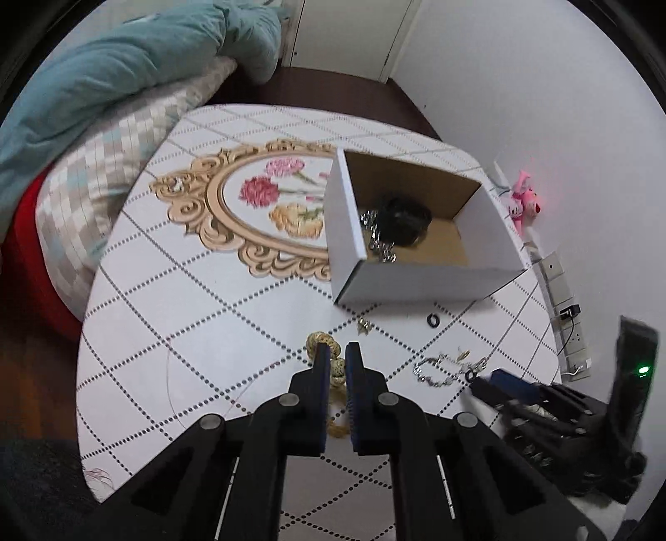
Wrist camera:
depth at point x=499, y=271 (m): 0.191
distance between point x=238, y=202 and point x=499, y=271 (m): 0.259
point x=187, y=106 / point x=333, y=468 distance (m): 0.577
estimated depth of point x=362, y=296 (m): 0.208
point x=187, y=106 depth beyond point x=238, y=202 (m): 0.096
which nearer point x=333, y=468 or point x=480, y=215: point x=333, y=468
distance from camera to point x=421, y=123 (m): 1.393
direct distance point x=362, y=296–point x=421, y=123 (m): 1.692
